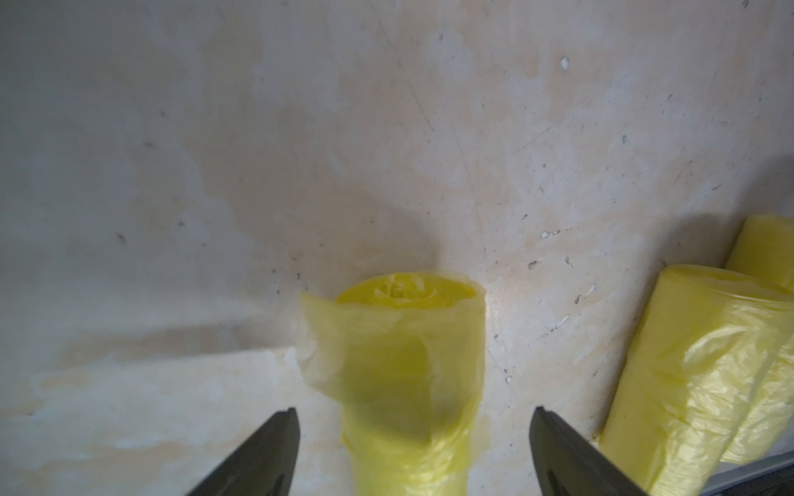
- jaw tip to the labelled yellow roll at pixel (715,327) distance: 14.8 centimetres
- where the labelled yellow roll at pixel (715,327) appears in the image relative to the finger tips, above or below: above
